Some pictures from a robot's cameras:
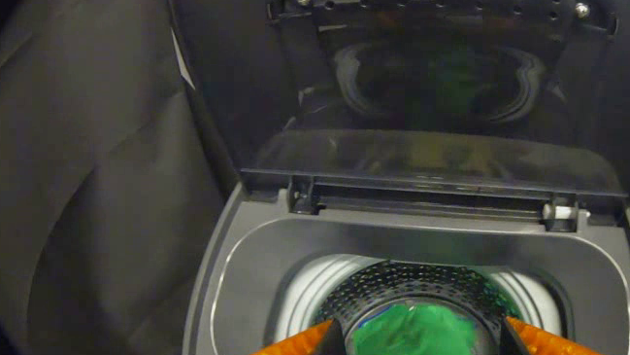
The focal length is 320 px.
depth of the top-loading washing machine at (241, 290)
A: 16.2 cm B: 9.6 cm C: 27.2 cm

C

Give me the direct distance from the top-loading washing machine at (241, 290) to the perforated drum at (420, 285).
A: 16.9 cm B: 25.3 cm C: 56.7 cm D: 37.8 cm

A

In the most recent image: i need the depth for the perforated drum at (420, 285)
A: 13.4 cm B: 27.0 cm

B

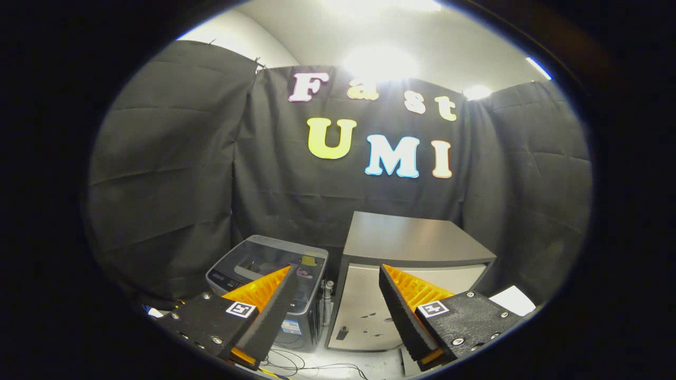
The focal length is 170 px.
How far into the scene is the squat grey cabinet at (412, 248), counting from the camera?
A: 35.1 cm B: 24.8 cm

A

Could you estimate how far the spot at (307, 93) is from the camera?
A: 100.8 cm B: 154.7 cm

A

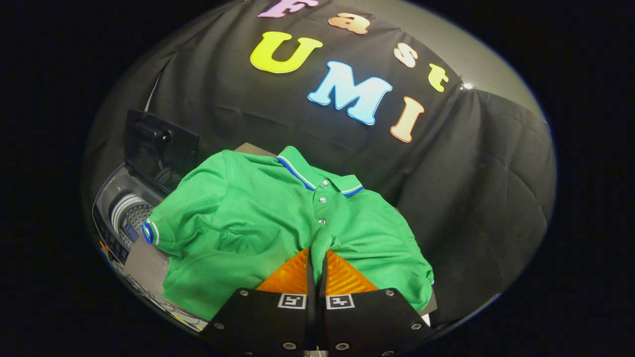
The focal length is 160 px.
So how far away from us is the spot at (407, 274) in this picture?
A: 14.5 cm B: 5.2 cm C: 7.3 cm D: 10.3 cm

A

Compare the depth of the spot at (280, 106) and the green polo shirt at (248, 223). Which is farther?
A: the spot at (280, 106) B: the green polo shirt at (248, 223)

A

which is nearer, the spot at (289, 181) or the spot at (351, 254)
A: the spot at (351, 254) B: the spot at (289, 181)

A

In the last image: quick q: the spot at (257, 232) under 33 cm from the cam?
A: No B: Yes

B

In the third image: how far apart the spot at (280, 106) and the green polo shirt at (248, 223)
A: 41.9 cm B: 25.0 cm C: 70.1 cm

C

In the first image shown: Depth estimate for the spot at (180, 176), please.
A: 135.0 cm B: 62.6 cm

B

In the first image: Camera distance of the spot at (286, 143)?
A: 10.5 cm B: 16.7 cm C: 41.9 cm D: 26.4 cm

D

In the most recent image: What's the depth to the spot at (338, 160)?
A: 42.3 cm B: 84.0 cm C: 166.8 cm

B

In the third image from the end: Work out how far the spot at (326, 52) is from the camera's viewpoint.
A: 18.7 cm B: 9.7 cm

A

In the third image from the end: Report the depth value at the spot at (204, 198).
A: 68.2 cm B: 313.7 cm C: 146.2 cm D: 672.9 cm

A

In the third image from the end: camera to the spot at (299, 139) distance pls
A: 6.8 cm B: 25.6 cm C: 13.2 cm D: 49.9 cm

B

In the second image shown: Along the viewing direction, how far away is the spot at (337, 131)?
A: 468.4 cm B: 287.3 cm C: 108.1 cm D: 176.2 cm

C

